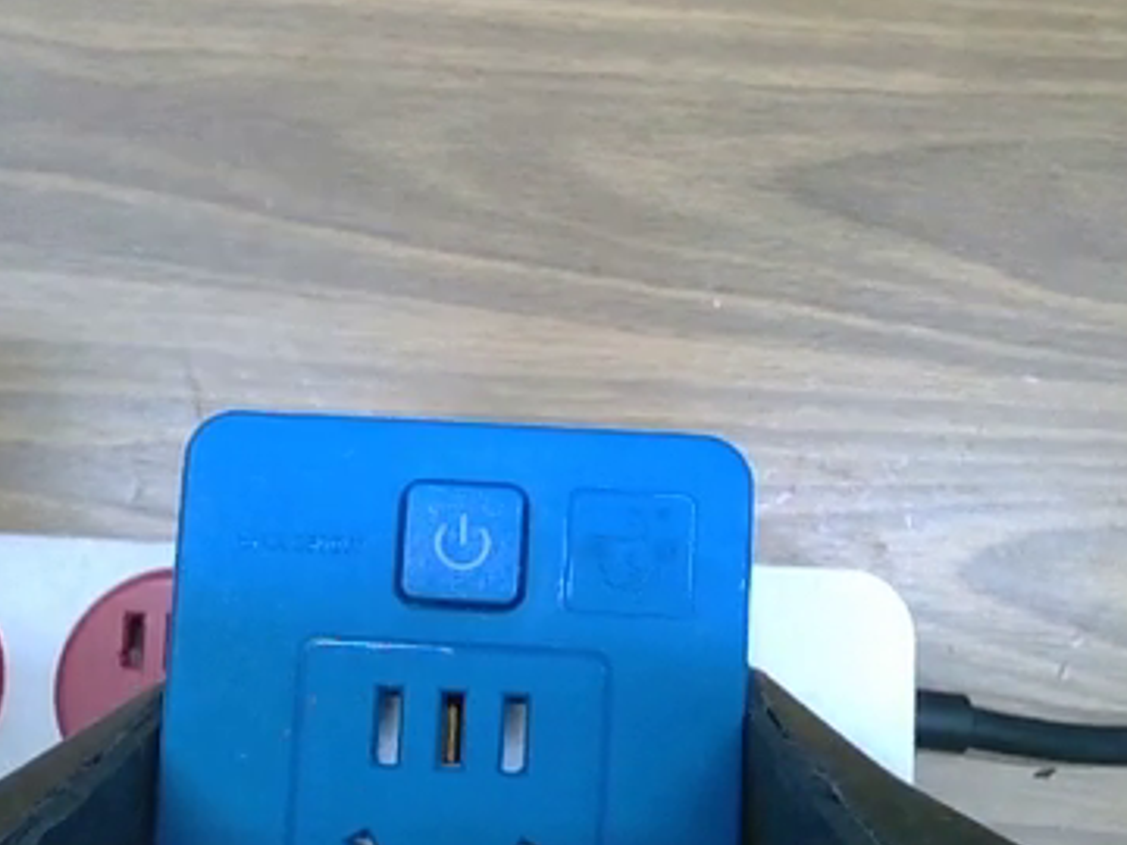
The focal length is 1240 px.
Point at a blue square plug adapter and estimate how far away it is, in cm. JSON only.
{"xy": [461, 674], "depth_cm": 12.3}
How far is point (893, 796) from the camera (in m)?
0.105
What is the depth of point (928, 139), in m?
0.217
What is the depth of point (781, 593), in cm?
19.7
